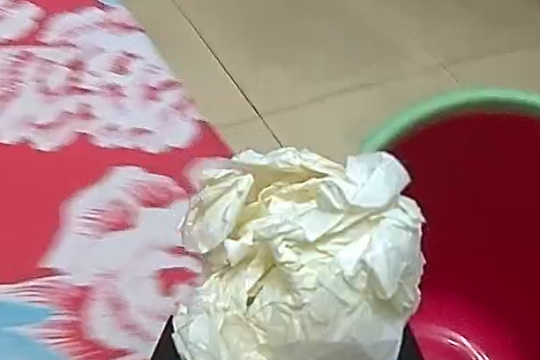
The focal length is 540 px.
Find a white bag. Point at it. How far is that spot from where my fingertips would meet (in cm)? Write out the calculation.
Where the fingertips would meet: at (294, 335), depth: about 13.1 cm
White bag: at (289, 332), depth: about 8.9 cm
Forward = object depth - fingertip depth = 8.9 - 13.1 = -4.2 cm
Right of the fingertips: about -0.1 cm
Down from the fingertips: about -1.2 cm
Straight-line distance = sqrt(forward^2 + right^2 + down^2) = sqrt((-4.2)^2 + (-0.1)^2 + (-1.2)^2) = 4.4 cm
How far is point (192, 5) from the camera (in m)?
1.236
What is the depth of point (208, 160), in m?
0.212
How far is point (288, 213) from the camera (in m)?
0.095
